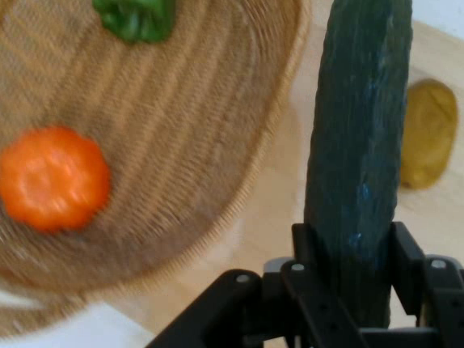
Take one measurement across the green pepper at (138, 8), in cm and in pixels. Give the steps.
True span ~ 6.9 cm
Edges: (94, 8), (175, 8)
Apparent span = 175 - 94 = 81 px
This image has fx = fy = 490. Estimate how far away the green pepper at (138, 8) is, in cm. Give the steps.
Depth = focal length * true span / apparent span = 490 * 6.9 / 81 = 41.7 cm
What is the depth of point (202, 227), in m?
0.39
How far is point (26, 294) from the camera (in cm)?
34.7
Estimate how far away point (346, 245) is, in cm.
15.9
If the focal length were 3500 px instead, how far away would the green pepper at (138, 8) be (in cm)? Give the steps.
Depth = focal length * true span / apparent span = 3500 * 6.9 / 81 = 298.1 cm
